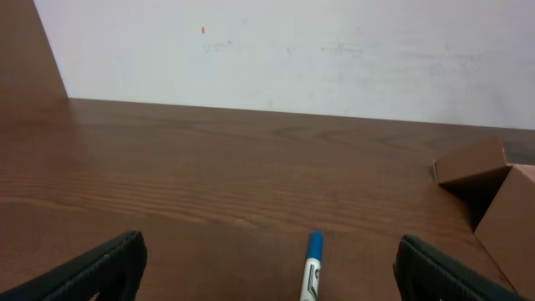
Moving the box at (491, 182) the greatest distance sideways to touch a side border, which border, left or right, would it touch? left
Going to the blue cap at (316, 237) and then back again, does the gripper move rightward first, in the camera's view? yes
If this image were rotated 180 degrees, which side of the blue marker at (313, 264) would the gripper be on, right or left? right
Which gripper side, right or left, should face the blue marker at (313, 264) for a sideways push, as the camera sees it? right
